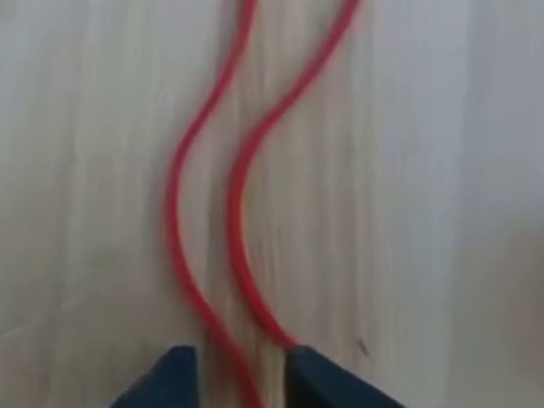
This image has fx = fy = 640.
Point (x=2, y=30) and point (x=26, y=50): distance in centimeters? Tell me briefly. Answer: About 0.4 cm.
Length of the straight line joining point (x=239, y=64) and point (x=410, y=113) in centimeters? Tell me briefly. Answer: About 2.7 cm apart.
Please tell me the depth of point (x=2, y=30) as seen from the camera. (in centimeters) Tell me briefly. Answer: Point (x=2, y=30) sits about 8.5 cm away.
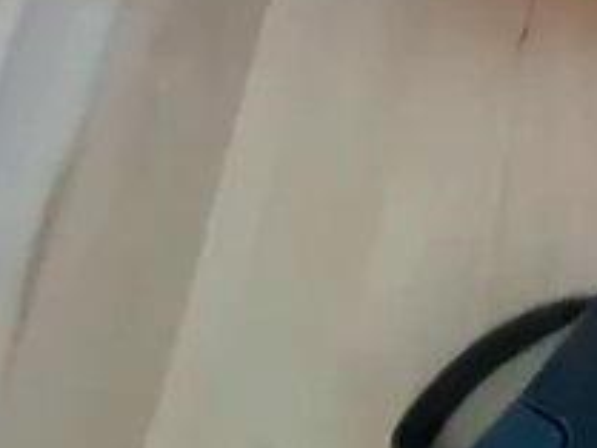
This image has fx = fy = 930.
Point (x=204, y=369) and point (x=284, y=315): distance in centimeters? Tell me briefly. Answer: About 2.5 cm.
Length of the straight line joining point (x=555, y=246) and point (x=398, y=206) in centimeters? Tell me briefly. Answer: About 4.1 cm apart.
Please tell me the depth of point (x=398, y=206) as seen from the camera. (in centimeters) Tell me briefly. Answer: Point (x=398, y=206) sits about 22.9 cm away.
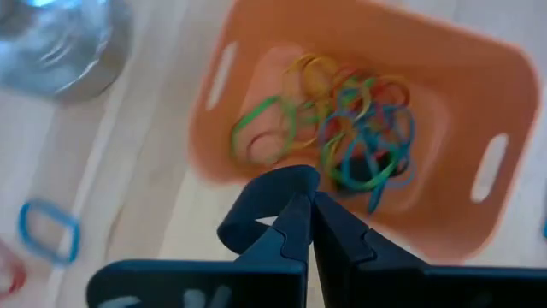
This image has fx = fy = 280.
Point (x=232, y=27) and point (x=356, y=108): distance in centimeters? Tell me briefly. Answer: About 11.9 cm.
Length of the straight line joining point (x=202, y=136) and point (x=215, y=78) in centimeters? Tell me briefly. Answer: About 4.0 cm apart.
Please tell me the depth of point (x=215, y=78) as seen from the camera. (in centimeters) Tell me briefly. Answer: Point (x=215, y=78) sits about 18.4 cm away.
